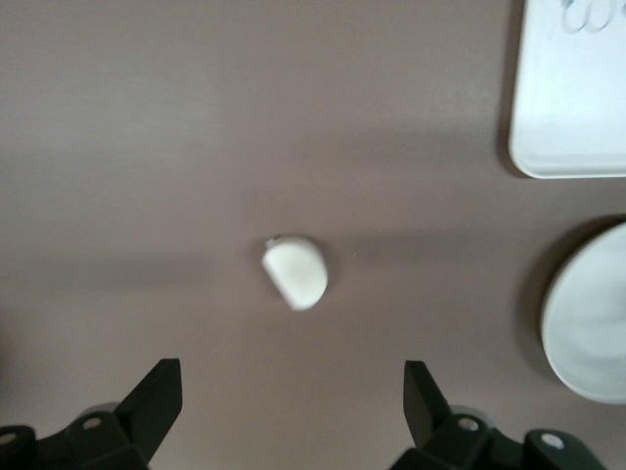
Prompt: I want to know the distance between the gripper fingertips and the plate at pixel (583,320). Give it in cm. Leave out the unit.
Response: 37.0

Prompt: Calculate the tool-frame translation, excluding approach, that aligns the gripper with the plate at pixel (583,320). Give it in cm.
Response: 29.0 right / 4.3 down

